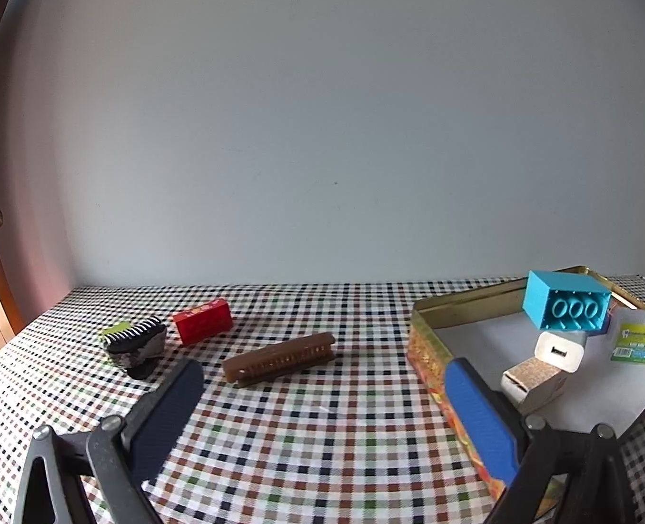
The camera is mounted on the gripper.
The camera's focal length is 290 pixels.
How much distance separates the camera from the surface at 447,80? Tell me briefly. -> Roughly 27.4 centimetres.
Give me the direct distance from the surface at 145,330 to the surface at 244,125. Tell me briefly. -> Estimated: 26.1 centimetres.
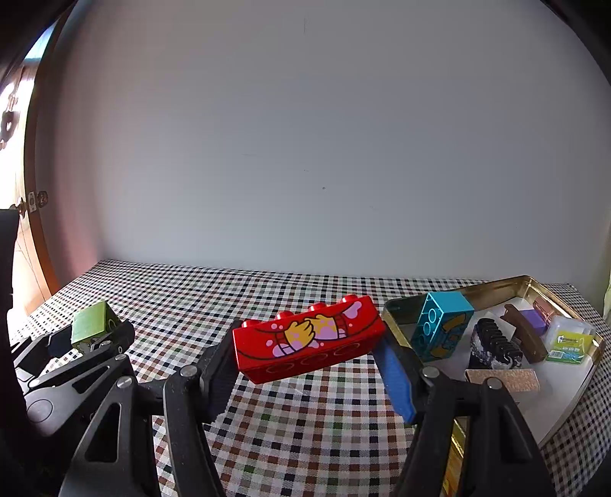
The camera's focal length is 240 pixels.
How much distance separates the camera from the surface at 307,379? Tell me briefly. -> Roughly 22.2 centimetres.
Give me the direct distance from the surface at 503,281 to the surface at 309,89. Tell me briefly. -> Estimated: 40.6 centimetres.
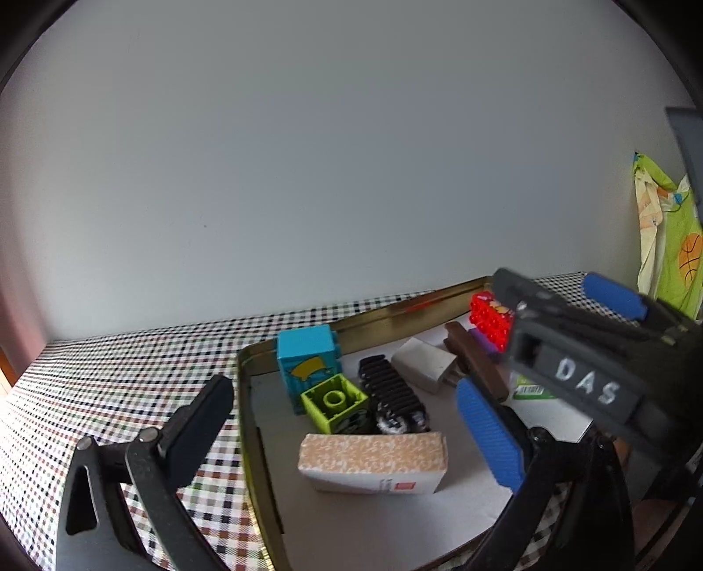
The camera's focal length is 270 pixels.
How much distance separates the camera from the surface at 557,196? Tell me briefly. -> Roughly 35.7 centimetres.
Give me the direct distance from the surface at 557,196 to the surface at 495,387. Tell me briefly. -> Estimated: 43.0 centimetres.
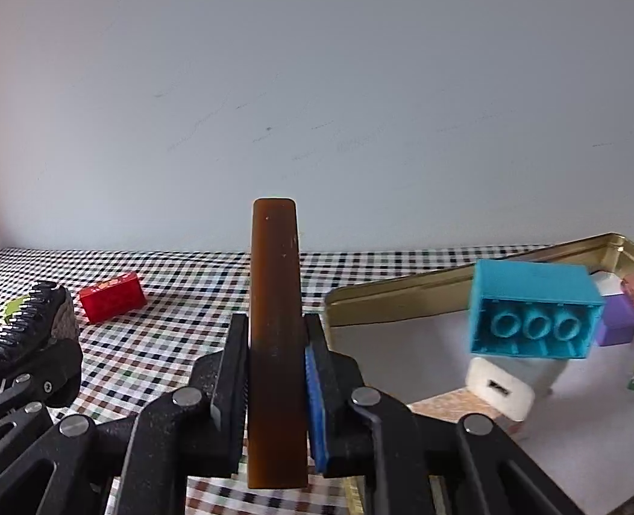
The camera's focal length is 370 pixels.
How much distance separates the camera from the surface at 188,462? Tell me briefly. -> Roughly 6.7 centimetres.
Give me the direct distance from the surface at 188,462 to the surface at 124,153. Tell me briefly. -> Estimated: 42.5 centimetres.
